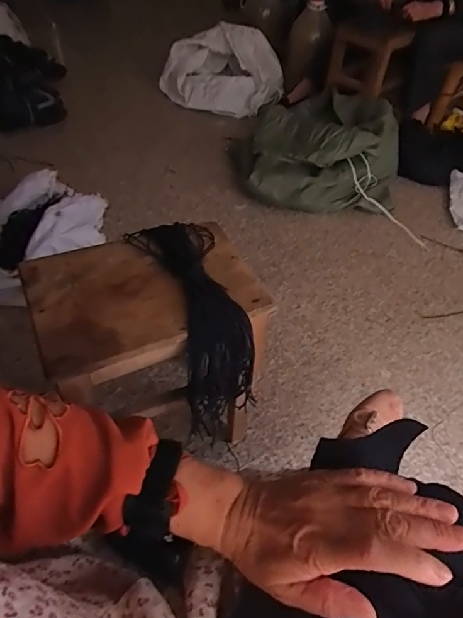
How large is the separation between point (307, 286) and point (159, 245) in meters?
0.627

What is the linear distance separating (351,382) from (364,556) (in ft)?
2.605

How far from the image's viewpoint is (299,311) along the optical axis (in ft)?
3.775

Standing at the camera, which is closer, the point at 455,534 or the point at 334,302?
the point at 455,534

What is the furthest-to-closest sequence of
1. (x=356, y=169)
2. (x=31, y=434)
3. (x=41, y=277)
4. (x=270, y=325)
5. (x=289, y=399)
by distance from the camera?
(x=356, y=169) → (x=270, y=325) → (x=289, y=399) → (x=41, y=277) → (x=31, y=434)

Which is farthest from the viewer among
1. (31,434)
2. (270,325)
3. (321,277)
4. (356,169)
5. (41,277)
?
(356,169)

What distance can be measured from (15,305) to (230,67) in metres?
1.401

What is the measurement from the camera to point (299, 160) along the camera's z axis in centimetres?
134.3

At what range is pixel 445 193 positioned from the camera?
1.538m

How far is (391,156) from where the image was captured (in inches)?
55.41

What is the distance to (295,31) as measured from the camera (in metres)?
1.737

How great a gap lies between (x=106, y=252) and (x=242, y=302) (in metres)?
0.221

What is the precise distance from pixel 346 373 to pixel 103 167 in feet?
3.287

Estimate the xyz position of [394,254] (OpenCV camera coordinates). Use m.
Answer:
(0.497, -0.166, 1.312)

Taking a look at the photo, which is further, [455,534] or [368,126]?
[368,126]

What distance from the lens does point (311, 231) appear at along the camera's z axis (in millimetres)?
1348

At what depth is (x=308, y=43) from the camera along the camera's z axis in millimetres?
1757

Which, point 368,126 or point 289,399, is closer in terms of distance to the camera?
point 289,399

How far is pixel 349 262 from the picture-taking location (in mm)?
1276

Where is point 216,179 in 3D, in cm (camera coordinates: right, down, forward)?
(-5.1, -44.4, 148.0)

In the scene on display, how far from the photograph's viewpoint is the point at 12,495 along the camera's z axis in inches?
12.33

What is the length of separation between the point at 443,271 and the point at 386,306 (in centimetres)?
25.8

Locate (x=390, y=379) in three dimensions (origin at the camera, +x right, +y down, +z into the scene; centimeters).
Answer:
(38.4, 16.9, 103.9)
